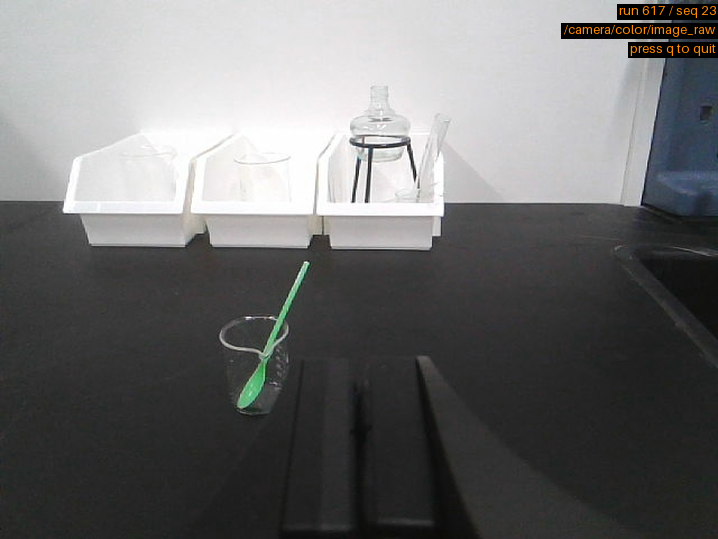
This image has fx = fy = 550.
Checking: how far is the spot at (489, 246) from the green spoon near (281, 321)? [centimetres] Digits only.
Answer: 37
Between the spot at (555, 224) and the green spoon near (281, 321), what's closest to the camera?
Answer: green spoon near (281, 321)
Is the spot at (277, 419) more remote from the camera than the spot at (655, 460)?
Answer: Nope
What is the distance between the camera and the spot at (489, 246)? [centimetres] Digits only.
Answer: 71
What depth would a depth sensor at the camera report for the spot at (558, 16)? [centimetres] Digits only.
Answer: 77
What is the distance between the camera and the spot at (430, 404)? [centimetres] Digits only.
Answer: 10
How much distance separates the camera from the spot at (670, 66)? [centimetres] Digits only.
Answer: 77
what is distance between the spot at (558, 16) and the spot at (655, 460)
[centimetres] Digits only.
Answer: 62
